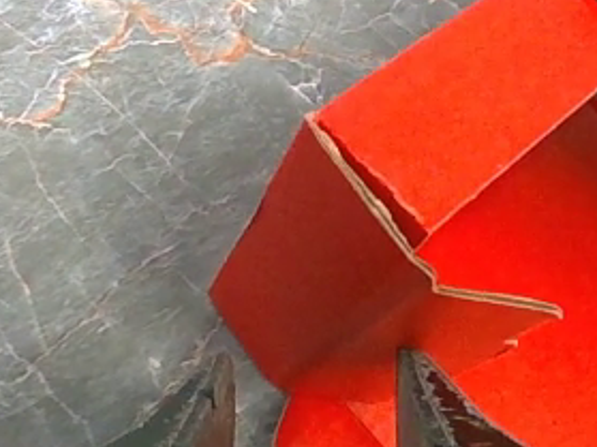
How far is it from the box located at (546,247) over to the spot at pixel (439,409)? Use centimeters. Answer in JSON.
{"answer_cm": 11.1}
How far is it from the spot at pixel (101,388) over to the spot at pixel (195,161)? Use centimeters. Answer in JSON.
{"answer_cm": 5.6}
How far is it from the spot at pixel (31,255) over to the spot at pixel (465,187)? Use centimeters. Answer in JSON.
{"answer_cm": 9.9}
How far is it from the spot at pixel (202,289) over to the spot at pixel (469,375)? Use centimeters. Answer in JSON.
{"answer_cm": 6.5}
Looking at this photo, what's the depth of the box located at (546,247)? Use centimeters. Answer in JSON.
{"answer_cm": 21.4}
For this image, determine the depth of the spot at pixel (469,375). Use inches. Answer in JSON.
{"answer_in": 7.6}
